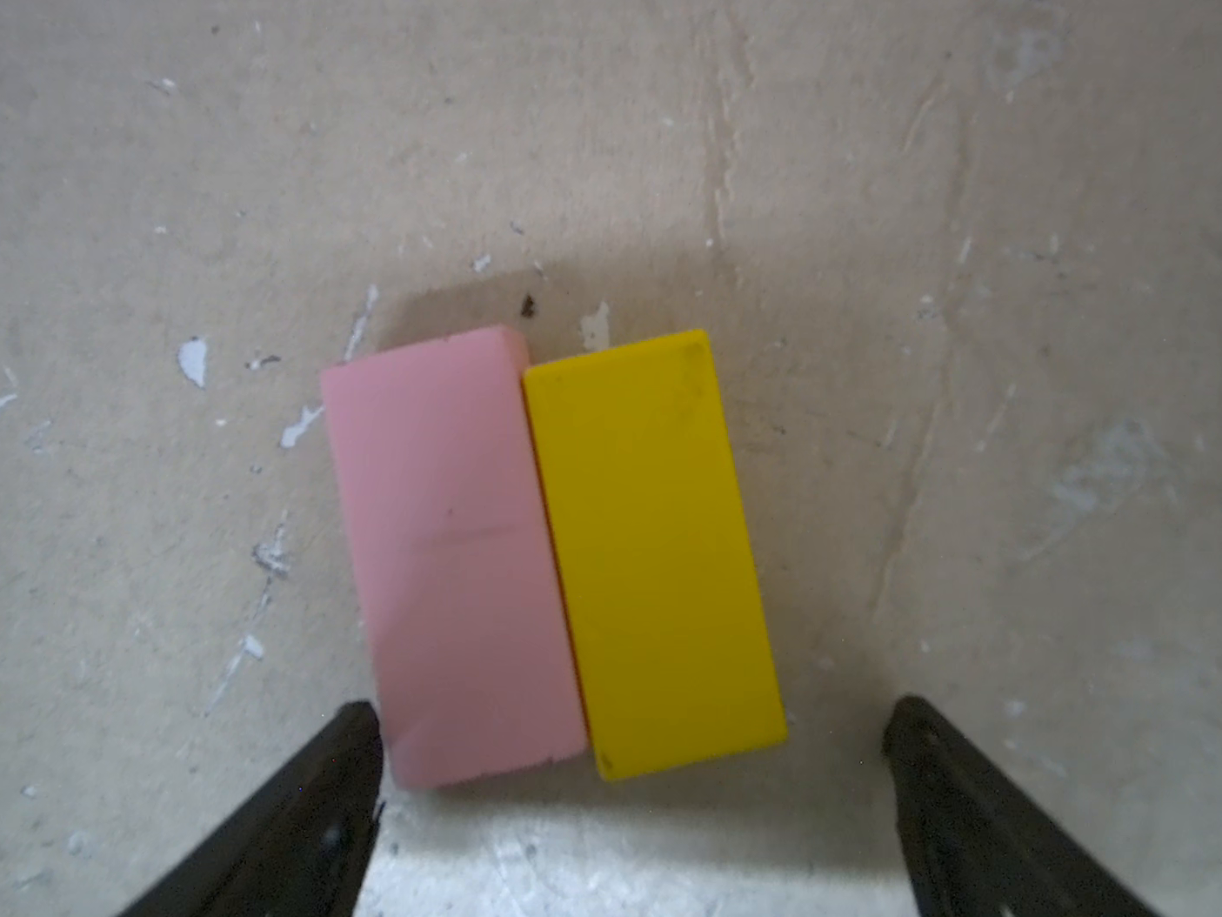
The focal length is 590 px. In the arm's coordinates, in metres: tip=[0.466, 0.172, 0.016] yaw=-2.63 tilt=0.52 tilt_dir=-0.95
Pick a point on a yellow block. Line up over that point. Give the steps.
Yellow block: pixel (681, 697)
Spot straight below the gripper: (624, 738)
Offset right in the image ≈ 0.009 m
Offset up in the image ≈ 0.010 m
Image right, in the arm's axes = (cos(yaw), sin(yaw)) = (cos(-2.63), sin(-2.63)) = (-0.872, -0.490)
Image up, in the arm's axes = (-sin(yaw), cos(yaw)) = (0.490, -0.872)
Move = offset right × image right + offset up × image up = 0.009 × (-0.872, -0.490) + 0.010 × (0.490, -0.872) = (-0.003, -0.013) m
Goal = tip + move = (0.466, 0.172) + (-0.003, -0.013) = (0.463, 0.159) m
Length of the move = √((-0.003)² + (-0.013)²) = 0.013 m
Already lined up (within 0.02 m)? 0.013 < 0.02, so yes
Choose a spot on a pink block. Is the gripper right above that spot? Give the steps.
Pink block: pixel (426, 418)
Spot straight below the gripper: (624, 738)
Offset right in the image ≈ -0.029 m
Offset up in the image ≈ 0.048 m
Image right, in the arm's axes = (cos(yaw), sin(yaw)) = (cos(-2.63), sin(-2.63)) = (-0.872, -0.490)
Image up, in the arm's axes = (-sin(yaw), cos(yaw)) = (0.490, -0.872)
Move = offset right × image right + offset up × image up = -0.029 × (-0.872, -0.490) + 0.048 × (0.490, -0.872) = (0.049, -0.028) m
Goal = tip + move = (0.466, 0.172) + (0.049, -0.028) = (0.515, 0.144) m
Length of the move = √(0.049² + (-0.028)²) = 0.056 m
Lined up (within 0.02 m)? 0.056 ≥ 0.02, so no
